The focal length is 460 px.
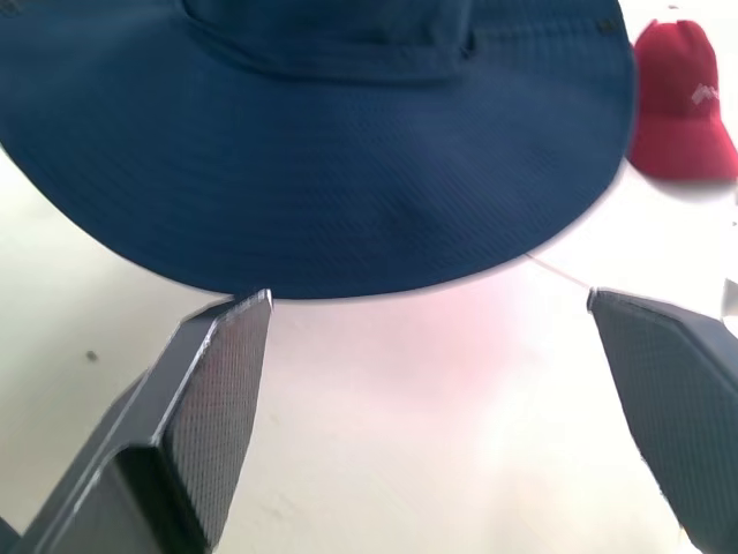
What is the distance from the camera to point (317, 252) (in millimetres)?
116

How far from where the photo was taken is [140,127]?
0.420 ft

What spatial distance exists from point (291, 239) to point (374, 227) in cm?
2.2

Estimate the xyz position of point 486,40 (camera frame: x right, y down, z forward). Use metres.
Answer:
(0.045, -0.085, 0.164)

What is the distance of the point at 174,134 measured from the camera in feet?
0.419

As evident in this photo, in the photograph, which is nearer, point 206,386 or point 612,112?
point 206,386

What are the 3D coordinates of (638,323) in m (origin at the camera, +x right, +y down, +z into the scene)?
(0.051, 0.009, 0.084)

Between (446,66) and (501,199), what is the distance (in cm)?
5.4

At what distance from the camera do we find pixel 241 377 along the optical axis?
82 millimetres

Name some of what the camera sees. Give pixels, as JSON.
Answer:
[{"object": "red cap", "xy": [683, 97]}]

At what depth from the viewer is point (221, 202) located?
12.0 centimetres

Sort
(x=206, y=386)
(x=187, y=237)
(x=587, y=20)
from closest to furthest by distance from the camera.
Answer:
1. (x=206, y=386)
2. (x=187, y=237)
3. (x=587, y=20)

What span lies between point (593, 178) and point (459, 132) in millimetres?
44

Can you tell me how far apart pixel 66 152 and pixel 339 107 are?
0.077 m

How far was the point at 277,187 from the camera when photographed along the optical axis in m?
0.123

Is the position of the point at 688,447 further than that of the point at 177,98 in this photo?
No

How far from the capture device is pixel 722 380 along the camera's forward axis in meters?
0.063

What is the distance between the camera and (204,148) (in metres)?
0.127
